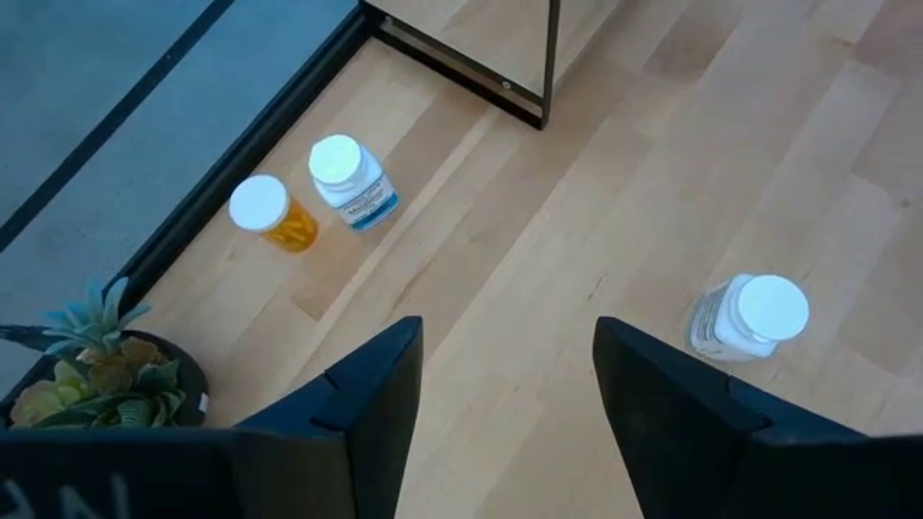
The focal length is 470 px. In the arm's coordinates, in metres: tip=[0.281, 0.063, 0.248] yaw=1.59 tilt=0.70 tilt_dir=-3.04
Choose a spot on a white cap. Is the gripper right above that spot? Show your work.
White cap: at (257, 208)
Where the gripper would land: (504, 405)
Gap right in the image ≈ -0.179 m
Gap up in the image ≈ 0.138 m
Image right, in the arm's axes = (cos(yaw), sin(yaw)) = (cos(1.59), sin(1.59)) = (-0.019, 1.000)
Image up, in the arm's axes = (-sin(yaw), cos(yaw)) = (-1.000, -0.019)
Move = gap right × image right + gap up × image up = -0.179 × (-0.019, 1.000) + 0.138 × (-1.000, -0.019) = (-0.135, -0.182) m
Goal = tip + move = (0.281, 0.063) + (-0.135, -0.182) = (0.146, -0.119) m
Distance to move = √((-0.135)² + (-0.182)²) = 0.227 m
Lined up (within 0.02 m)? 0.227 ≥ 0.02, so no
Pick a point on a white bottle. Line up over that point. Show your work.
White bottle: at (752, 315)
Where the gripper would land: (504, 405)
Gap right in the image ≈ 0.146 m
Gap up in the image ≈ 0.045 m
Image right, in the arm's axes = (cos(yaw), sin(yaw)) = (cos(1.59), sin(1.59)) = (-0.019, 1.000)
Image up, in the arm's axes = (-sin(yaw), cos(yaw)) = (-1.000, -0.019)
Move = gap right × image right + gap up × image up = 0.146 × (-0.019, 1.000) + 0.045 × (-1.000, -0.019) = (-0.048, 0.145) m
Goal = tip + move = (0.281, 0.063) + (-0.048, 0.145) = (0.233, 0.208) m
Distance to move = √((-0.048)² + 0.145²) = 0.153 m
Lined up already (within 0.02 m)? 0.153 ≥ 0.02, so no
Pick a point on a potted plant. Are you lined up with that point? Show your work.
Potted plant: at (113, 376)
Where the gripper would land: (504, 405)
Gap right in the image ≈ -0.246 m
Gap up in the image ≈ 0.014 m
Image right, in the arm's axes = (cos(yaw), sin(yaw)) = (cos(1.59), sin(1.59)) = (-0.019, 1.000)
Image up, in the arm's axes = (-sin(yaw), cos(yaw)) = (-1.000, -0.019)
Move = gap right × image right + gap up × image up = -0.246 × (-0.019, 1.000) + 0.014 × (-1.000, -0.019) = (-0.009, -0.246) m
Goal = tip + move = (0.281, 0.063) + (-0.009, -0.246) = (0.272, -0.183) m
Distance to move = √((-0.009)² + (-0.246)²) = 0.246 m
Lined up (within 0.02 m)? 0.246 ≥ 0.02, so no
